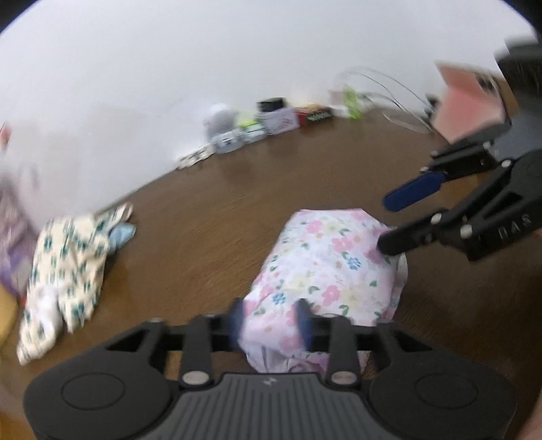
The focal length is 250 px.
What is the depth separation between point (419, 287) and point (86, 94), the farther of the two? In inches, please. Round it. 9 inches
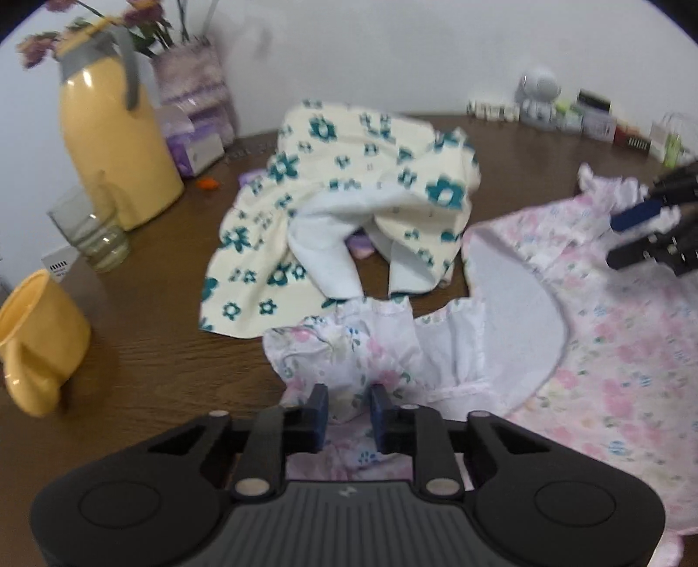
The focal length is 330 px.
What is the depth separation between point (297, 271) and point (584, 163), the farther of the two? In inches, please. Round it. 6 inches
